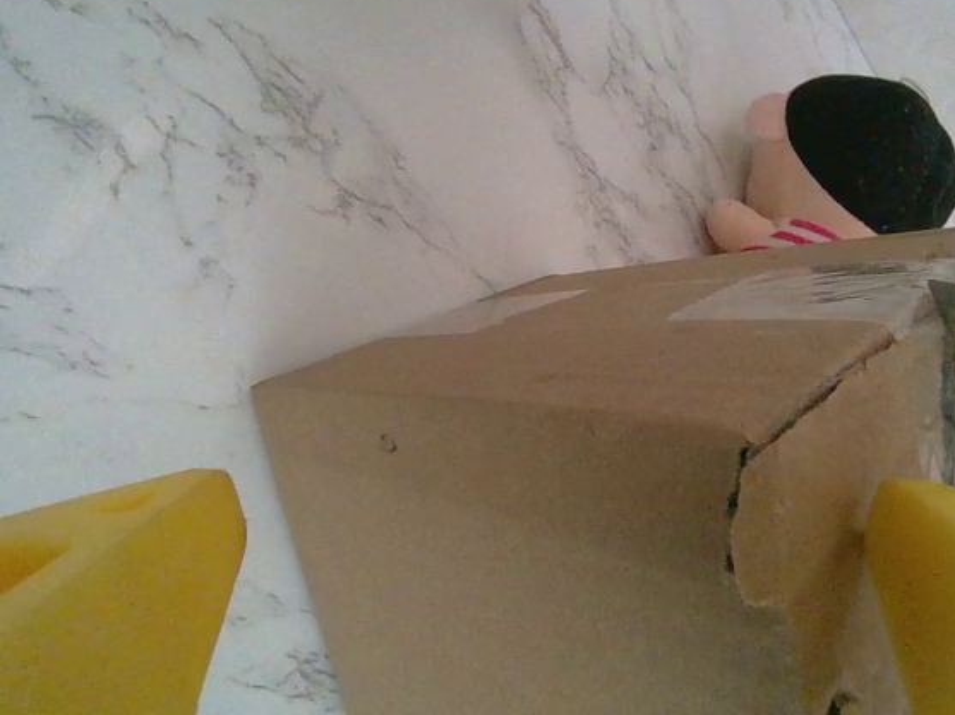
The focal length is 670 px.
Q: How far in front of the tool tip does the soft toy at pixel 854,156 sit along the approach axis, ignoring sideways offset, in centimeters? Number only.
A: 25.0
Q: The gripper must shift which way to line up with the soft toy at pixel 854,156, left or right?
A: right
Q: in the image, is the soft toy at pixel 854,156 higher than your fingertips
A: yes
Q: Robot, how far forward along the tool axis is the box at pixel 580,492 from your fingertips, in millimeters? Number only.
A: 6
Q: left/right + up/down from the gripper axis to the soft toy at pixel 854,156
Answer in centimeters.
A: right: 14.4 / down: 2.6
